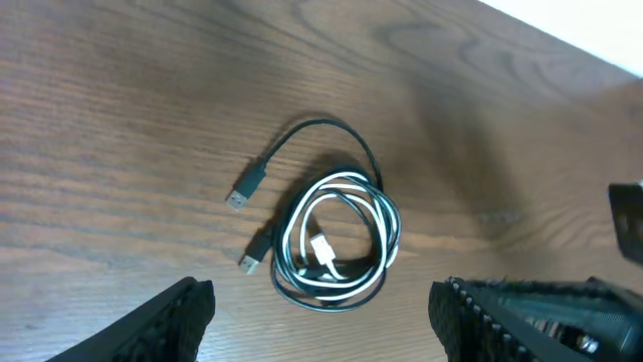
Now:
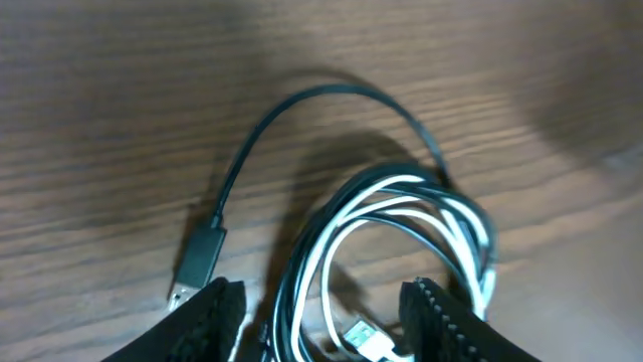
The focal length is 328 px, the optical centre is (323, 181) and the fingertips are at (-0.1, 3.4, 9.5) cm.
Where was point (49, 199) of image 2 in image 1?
[190, 132]
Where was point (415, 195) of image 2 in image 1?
[361, 186]
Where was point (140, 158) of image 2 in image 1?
[233, 127]
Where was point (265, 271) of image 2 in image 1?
[276, 203]
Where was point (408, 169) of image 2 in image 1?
[360, 172]
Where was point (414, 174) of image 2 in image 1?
[363, 175]
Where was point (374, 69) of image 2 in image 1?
[355, 122]
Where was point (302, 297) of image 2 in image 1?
[293, 220]
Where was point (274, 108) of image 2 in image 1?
[302, 124]
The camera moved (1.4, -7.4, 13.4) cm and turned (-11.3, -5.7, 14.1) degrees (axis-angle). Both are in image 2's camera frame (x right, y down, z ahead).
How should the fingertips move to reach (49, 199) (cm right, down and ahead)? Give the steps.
Same point in image 1: (190, 132)
Lens distortion: small
Corrected for the turn = (190, 132) rotated by (11.3, 5.7, -14.1) degrees = (206, 98)
Parallax in x = 206 − 49 = 157 px
Pixels from centre = 206 − 323 = -117 px
Depth = (focal length × move right − pixels from centre × move ahead) ÷ parallax = (328 × 1.4 − (-117) × 13.4) ÷ 157 = (459.2 − (-1567.8)) ÷ 157 = 2027 ÷ 157 = 12.9 cm
Right of the camera ≈ -11.0 cm
Down from the camera ≈ 0.7 cm
Offset = (right, down, depth) − fingertips = (-11.0, 0.7, 12.9) − (-0.1, 3.4, 9.5) = (-10.9, -2.7, 3.4) cm
Is that point where the fingertips would close? no
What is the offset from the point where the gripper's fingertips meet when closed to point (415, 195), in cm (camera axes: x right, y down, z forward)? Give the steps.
Same point in image 1: (361, 186)
Lens distortion: small
Corrected for the turn = (361, 186) rotated by (11.3, 5.7, -14.1) degrees = (387, 107)
Parallax in y = 107 − 195 = -88 px
Pixels from centre = 107 − 181 = -74 px
Depth = (focal length × move down − pixels from centre × move ahead) ÷ parallax = (328 × (-7.4) − (-74) × 13.4) ÷ (-88) = (-2427.2 − (-991.6)) ÷ (-88) = -1435.6 ÷ (-88) = 16.3 cm
Right of the camera = (x − centre x) × depth ÷ focal length = (415 − 323) × 16.3 ÷ 328 = 4.6 cm
Down from the camera = (y − centre y) × depth ÷ focal length = (195 − 181) × 16.3 ÷ 328 = 0.7 cm
Offset = (right, down, depth) − fingertips = (4.6, 0.7, 16.3) − (-0.1, 3.4, 9.5) = (4.7, -2.7, 6.8) cm
Is that point where the fingertips would close? no
